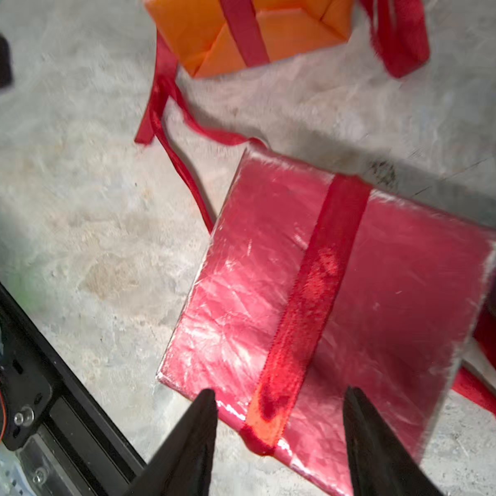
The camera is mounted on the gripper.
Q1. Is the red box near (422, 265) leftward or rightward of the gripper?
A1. Right.

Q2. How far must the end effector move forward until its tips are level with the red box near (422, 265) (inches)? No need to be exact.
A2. ~2 inches.

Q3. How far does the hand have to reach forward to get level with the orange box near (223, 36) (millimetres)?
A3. ~181 millimetres.

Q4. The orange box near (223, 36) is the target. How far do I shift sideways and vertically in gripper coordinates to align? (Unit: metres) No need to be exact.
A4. 0.04 metres left and 0.12 metres up.

